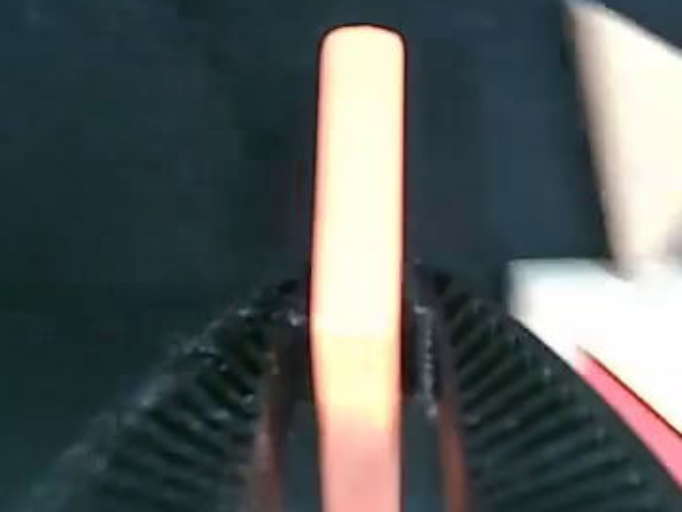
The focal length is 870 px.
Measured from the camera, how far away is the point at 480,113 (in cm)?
14.4

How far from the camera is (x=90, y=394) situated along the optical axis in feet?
0.57

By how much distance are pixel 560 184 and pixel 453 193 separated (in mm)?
19

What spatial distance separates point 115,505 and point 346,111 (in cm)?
5.6

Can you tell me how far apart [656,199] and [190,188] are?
3.20 inches

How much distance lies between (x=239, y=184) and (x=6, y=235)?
0.04 m

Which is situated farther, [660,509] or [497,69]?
[497,69]

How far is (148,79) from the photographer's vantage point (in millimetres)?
143

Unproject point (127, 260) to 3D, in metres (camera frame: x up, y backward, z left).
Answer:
(-0.001, -0.159, 0.038)

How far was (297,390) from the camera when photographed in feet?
0.39

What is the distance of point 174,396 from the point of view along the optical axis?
4.08 inches

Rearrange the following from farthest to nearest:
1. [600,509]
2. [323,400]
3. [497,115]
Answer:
[497,115], [323,400], [600,509]

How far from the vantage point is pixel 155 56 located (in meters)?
0.14

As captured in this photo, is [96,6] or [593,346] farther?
[593,346]

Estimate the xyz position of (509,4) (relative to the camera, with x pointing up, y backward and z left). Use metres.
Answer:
(0.040, -0.135, -0.027)

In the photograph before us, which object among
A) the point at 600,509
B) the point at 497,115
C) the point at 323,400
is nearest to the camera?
the point at 600,509

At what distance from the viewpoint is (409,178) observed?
15.0 cm

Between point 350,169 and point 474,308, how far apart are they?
0.03m

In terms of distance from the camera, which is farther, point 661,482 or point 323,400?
point 323,400

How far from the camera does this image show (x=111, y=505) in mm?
90

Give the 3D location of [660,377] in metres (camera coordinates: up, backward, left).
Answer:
(-0.023, -0.165, -0.061)

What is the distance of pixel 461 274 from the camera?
15.8cm

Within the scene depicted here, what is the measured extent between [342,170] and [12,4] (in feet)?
0.20
